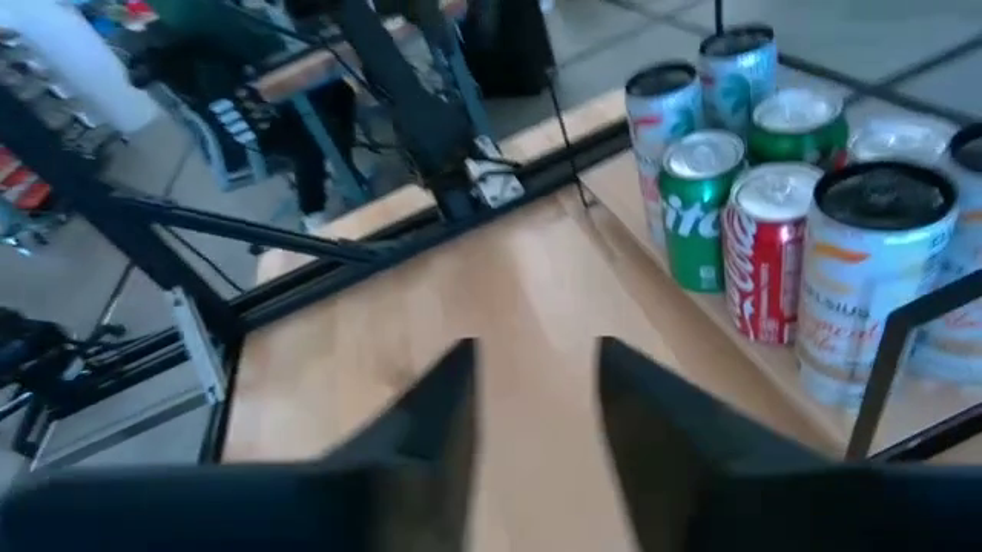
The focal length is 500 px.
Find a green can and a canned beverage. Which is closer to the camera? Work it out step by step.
Green can: pixel (703, 163), depth ≈ 34.7 cm
Canned beverage: pixel (881, 212), depth ≈ 23.0 cm
Depths: 23.0 < 34.7
Answer: canned beverage
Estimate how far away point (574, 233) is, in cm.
60.5
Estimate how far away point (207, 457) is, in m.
0.543
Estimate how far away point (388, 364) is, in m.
0.555
